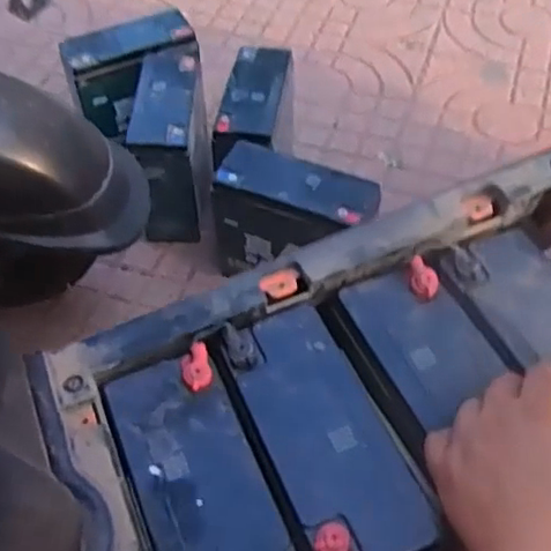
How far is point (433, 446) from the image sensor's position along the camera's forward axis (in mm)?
384

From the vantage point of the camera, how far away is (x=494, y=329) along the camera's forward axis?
45.4 centimetres

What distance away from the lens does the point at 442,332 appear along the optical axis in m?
0.45

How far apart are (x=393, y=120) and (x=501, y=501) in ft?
2.64

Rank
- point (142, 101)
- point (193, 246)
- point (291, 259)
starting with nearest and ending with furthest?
point (291, 259)
point (142, 101)
point (193, 246)

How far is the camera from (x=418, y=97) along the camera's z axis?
1081 millimetres

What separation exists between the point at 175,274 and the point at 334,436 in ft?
1.65

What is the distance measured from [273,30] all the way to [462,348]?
0.89 m

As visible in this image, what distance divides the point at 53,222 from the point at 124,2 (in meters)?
0.74

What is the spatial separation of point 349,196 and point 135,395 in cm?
37.1

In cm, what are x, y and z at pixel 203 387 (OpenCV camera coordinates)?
(-4.5, 7.0, 43.2)

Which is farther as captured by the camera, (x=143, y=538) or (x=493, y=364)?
(x=493, y=364)

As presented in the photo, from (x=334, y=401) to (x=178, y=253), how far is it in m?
0.52

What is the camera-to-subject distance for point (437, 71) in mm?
1125

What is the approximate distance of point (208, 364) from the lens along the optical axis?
43.8 centimetres

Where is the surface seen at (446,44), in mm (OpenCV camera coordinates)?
(285, -385, 1166)

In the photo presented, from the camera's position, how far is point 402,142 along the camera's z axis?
1.03 meters

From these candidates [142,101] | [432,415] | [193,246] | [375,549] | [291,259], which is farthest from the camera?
[193,246]

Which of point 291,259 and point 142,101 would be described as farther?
point 142,101

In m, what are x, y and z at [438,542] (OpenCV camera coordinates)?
(0.087, 0.143, 0.371)

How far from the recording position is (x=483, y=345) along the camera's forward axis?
447mm

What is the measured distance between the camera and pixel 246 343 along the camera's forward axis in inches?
17.68

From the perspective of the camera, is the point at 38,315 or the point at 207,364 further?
the point at 38,315
